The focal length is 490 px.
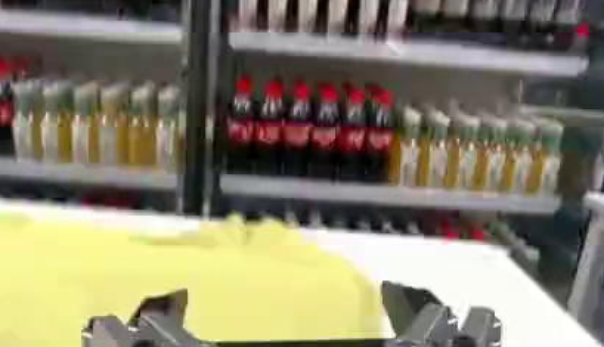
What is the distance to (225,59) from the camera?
1171mm

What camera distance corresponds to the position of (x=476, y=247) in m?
0.652

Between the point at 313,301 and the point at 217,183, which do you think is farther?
the point at 217,183

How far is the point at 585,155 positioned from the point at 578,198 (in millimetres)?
110

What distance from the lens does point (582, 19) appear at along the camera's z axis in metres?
1.257

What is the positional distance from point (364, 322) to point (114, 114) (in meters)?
0.892

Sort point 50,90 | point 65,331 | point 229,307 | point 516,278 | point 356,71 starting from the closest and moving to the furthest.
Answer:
point 65,331 < point 229,307 < point 516,278 < point 50,90 < point 356,71

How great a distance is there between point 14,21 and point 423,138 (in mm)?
1020

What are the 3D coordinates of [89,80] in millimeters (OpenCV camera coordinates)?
(-534, -232, 1206)

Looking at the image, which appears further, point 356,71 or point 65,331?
point 356,71

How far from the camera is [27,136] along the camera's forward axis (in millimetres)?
1146

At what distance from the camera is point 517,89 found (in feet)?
4.416

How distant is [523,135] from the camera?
1261 millimetres

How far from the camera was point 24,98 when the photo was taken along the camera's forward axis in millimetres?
1127

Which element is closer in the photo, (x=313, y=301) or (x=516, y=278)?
(x=313, y=301)

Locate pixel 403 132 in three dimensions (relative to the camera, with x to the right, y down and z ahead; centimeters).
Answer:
(25.3, -10.2, 125.0)

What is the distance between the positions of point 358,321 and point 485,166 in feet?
3.170

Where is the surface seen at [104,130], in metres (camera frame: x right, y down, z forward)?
(-0.469, -0.101, 1.138)

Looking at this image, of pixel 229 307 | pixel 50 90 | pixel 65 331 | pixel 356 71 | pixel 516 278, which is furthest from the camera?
pixel 356 71

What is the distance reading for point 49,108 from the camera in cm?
112.8

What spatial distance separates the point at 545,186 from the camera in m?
1.308

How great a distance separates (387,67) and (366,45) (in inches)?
4.55

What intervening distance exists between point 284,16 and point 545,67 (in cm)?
66.6
